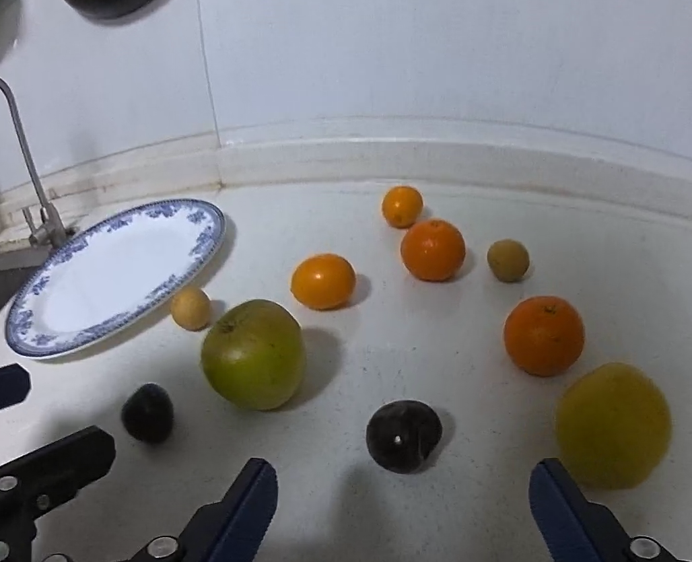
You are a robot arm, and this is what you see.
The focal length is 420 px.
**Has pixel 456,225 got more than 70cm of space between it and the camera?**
No.

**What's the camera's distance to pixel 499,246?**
24.8cm.

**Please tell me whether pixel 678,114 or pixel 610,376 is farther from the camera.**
Pixel 678,114.

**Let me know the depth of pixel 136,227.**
38.1cm.

